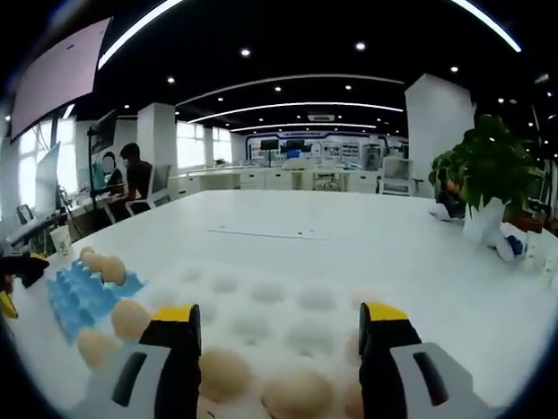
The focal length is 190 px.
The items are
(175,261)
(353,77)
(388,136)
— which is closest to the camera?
(175,261)

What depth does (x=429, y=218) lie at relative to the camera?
48.5cm

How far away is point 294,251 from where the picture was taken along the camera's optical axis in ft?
1.122

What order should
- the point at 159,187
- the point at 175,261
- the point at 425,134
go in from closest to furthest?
the point at 175,261, the point at 159,187, the point at 425,134

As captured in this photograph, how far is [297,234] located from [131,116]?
5.673 m

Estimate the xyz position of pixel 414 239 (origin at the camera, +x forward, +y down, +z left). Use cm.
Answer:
(35.7, 6.5, -31.5)

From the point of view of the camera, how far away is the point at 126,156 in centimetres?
149.6

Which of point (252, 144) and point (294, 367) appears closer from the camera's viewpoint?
point (294, 367)

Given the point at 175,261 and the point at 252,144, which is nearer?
the point at 175,261

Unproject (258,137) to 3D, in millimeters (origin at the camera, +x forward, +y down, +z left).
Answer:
(6041, -2421, 676)

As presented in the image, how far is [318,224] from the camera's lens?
476mm

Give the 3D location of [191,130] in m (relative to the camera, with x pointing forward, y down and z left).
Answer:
(5.495, -2.683, 2.923)

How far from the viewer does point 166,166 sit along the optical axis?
1.896m

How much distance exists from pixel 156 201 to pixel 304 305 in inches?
82.44

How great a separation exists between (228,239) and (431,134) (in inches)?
134.18

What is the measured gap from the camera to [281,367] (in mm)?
98

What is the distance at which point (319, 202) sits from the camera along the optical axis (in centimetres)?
70.6

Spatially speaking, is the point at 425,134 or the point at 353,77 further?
the point at 353,77

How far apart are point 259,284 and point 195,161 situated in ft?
20.954

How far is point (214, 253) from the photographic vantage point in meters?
0.340

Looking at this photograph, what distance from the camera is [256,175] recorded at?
2760mm

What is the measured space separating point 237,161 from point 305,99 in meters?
2.984

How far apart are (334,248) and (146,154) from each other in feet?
14.966
